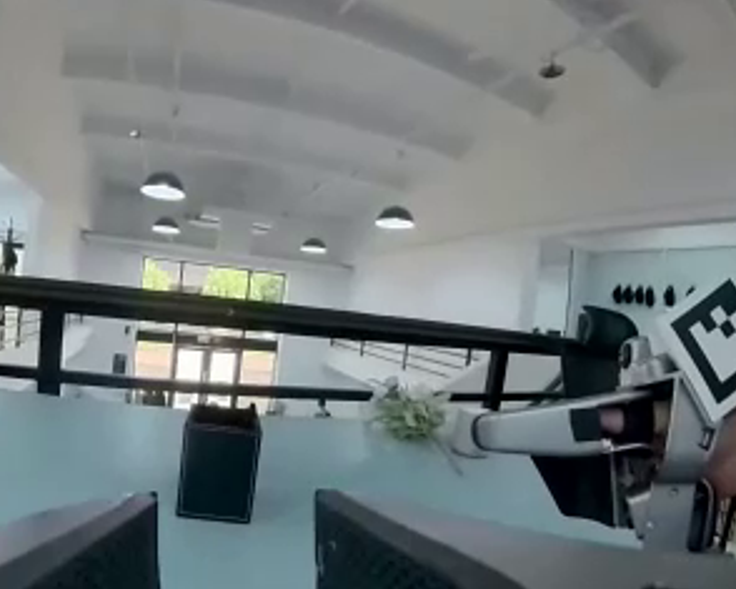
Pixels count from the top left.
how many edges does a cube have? 12
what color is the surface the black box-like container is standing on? pale blue-green
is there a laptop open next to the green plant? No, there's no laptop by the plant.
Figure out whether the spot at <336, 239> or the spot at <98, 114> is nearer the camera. The spot at <98, 114>
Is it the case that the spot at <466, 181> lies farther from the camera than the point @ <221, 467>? Yes
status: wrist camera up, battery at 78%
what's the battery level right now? 78%
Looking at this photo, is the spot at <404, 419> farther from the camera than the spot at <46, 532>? Yes
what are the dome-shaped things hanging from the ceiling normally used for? lighting the room
